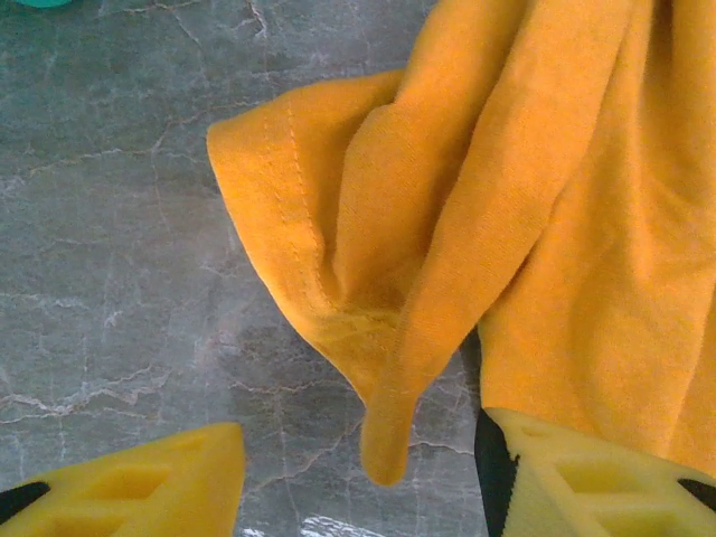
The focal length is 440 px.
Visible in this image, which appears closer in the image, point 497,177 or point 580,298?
point 497,177

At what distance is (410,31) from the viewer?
13.4cm

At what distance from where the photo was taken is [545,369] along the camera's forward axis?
120 millimetres

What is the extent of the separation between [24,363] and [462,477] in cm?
13.8

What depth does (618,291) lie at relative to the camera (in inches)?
4.59

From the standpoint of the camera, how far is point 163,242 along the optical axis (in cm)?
13.2

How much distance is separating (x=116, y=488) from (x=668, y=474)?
83mm

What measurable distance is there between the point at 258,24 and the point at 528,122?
8.7cm

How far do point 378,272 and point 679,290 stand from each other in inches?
3.18

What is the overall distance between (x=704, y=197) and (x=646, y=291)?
3.0 centimetres

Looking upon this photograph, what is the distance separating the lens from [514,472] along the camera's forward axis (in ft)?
0.231

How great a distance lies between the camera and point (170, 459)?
72mm

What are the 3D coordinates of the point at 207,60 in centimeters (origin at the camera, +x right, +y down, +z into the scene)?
(-4.4, -6.3, 13.3)

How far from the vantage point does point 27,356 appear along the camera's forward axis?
132 millimetres

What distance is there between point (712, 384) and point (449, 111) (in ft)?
0.355

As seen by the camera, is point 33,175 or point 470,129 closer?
point 470,129

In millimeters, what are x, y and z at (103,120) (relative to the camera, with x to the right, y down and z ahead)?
(-75, -45, 132)

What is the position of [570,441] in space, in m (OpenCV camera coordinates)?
(0.036, 0.028, 0.072)

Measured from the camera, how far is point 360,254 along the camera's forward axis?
4.09 inches

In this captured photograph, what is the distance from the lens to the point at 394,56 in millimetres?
134

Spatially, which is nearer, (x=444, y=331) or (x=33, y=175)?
(x=444, y=331)
